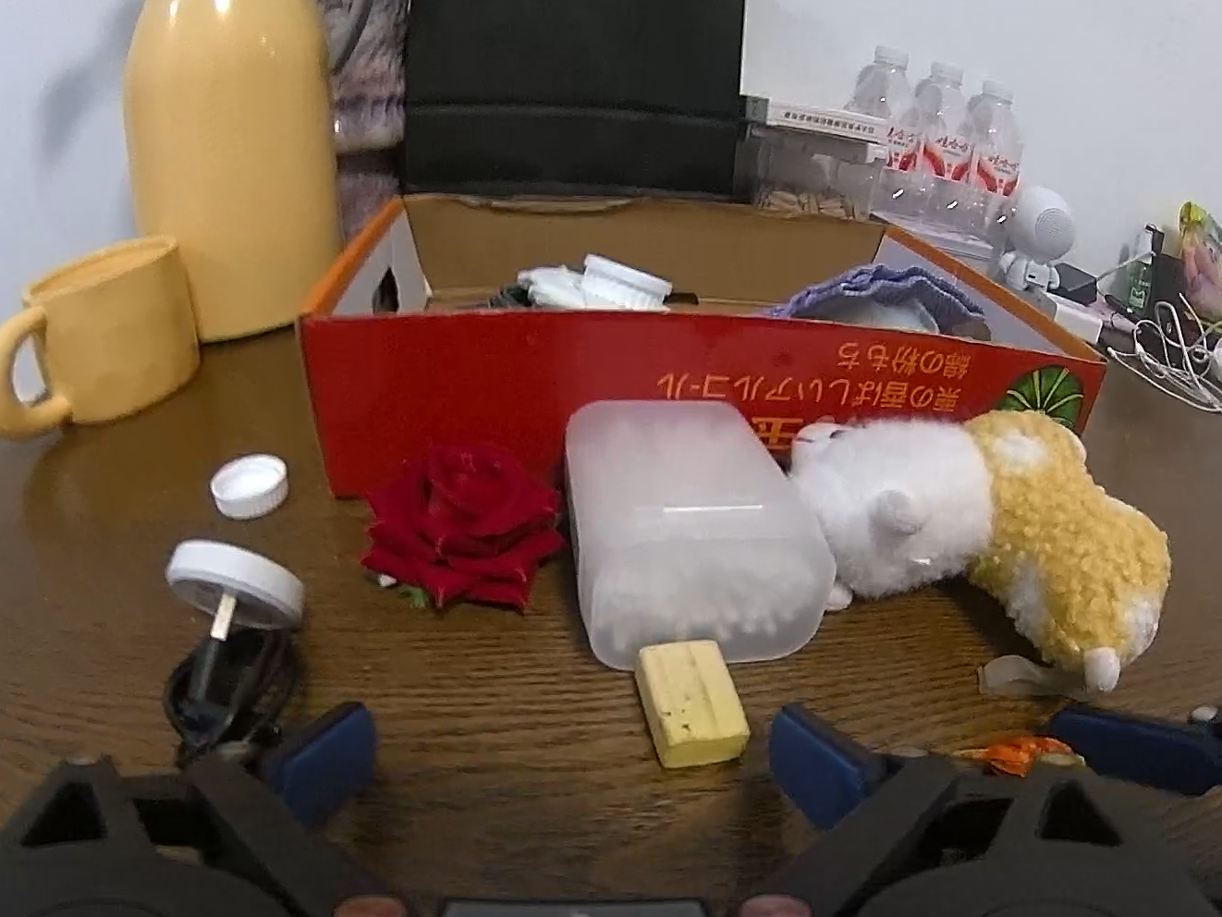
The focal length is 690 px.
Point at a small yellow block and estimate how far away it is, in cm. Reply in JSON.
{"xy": [694, 715], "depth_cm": 15.9}
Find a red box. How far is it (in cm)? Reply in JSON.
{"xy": [407, 368], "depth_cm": 21.0}
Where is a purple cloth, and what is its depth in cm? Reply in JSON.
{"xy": [941, 298], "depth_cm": 24.2}
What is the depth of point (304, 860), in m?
0.07
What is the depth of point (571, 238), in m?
0.40
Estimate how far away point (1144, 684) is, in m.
0.18
